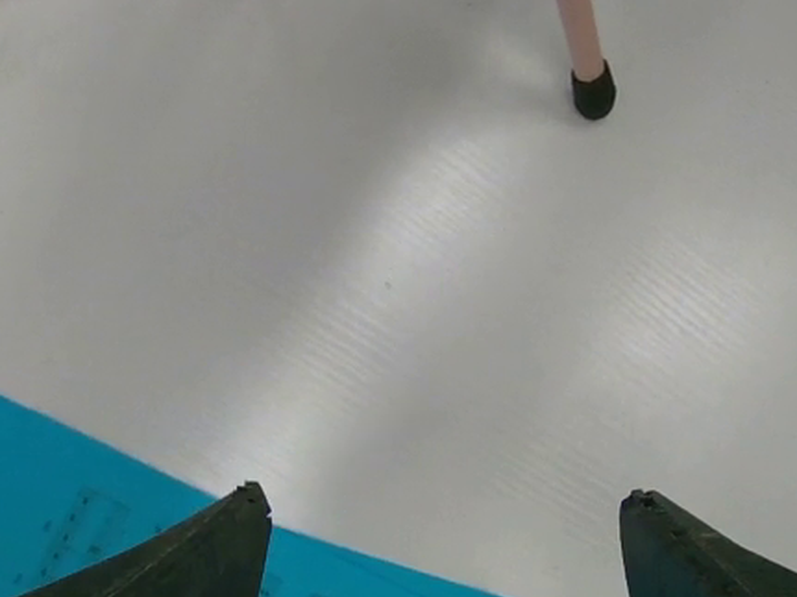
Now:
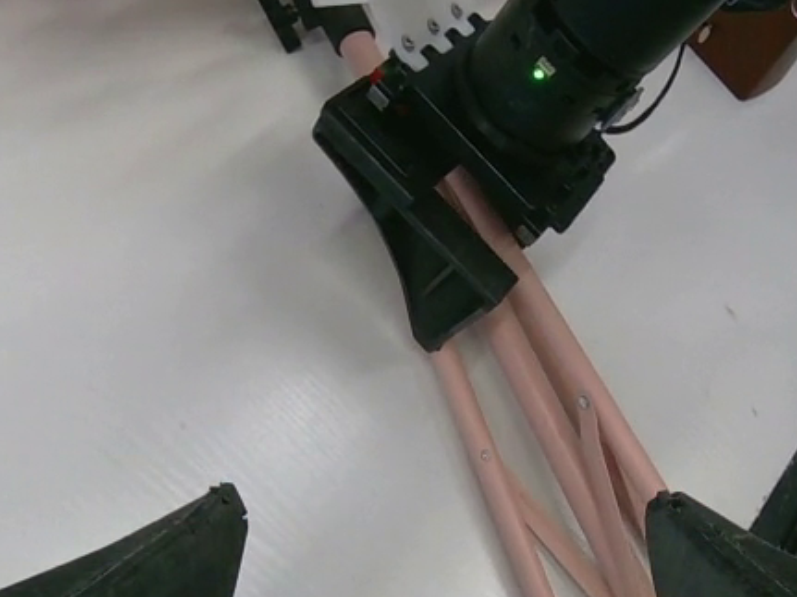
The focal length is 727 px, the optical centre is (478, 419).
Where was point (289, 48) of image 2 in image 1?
out of view
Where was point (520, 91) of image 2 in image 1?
moved
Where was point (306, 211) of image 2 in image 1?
[456, 16]
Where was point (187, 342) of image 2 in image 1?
[371, 194]
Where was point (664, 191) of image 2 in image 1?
out of view
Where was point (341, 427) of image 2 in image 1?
[539, 255]
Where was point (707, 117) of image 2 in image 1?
out of view
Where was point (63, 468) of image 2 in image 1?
[291, 344]
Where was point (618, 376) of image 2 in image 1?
out of view
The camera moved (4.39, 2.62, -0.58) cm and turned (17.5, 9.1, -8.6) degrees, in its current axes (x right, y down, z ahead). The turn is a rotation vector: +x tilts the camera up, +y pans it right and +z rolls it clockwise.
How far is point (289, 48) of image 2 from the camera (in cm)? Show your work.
In image 1: out of view, so can't triangulate
Estimated depth ≈ 40.5 cm
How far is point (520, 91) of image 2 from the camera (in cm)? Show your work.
In image 1: it moved, so can't triangulate
Estimated depth ≈ 26.9 cm
